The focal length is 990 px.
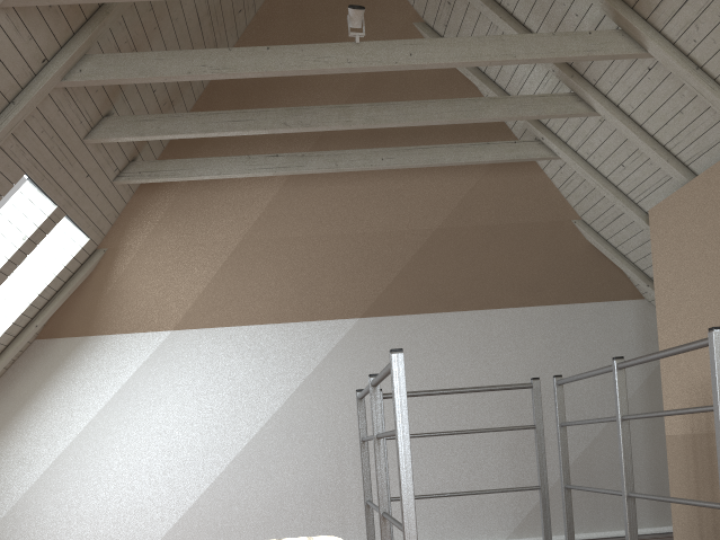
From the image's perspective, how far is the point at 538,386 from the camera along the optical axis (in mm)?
4021

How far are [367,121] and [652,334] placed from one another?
7.53ft

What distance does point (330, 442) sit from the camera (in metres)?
5.28

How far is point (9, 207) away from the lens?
4.28 metres

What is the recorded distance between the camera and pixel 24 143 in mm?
3638

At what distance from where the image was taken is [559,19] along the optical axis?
3927 millimetres

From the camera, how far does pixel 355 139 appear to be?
4978mm

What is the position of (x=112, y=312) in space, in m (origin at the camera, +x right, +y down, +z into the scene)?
(-1.30, 0.23, 5.26)

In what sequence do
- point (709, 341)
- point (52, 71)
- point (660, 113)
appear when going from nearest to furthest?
point (709, 341) → point (52, 71) → point (660, 113)

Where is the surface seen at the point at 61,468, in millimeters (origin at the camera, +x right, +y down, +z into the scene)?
(-1585, 1043, 5175)

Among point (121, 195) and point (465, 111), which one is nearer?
point (465, 111)

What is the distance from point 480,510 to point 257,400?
1.35 m

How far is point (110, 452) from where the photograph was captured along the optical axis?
5205 mm

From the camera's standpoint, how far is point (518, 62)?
3586mm

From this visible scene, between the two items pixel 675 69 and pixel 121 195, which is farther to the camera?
pixel 121 195

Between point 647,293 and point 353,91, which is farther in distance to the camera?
point 647,293

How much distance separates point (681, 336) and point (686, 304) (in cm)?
15

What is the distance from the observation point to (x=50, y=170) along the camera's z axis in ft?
13.1

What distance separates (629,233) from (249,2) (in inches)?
82.5

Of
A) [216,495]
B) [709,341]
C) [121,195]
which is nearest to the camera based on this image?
[709,341]

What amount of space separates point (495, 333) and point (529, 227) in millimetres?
602

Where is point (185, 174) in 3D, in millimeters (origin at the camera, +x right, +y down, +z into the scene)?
(-792, -423, 4652)

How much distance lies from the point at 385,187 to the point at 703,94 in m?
1.89
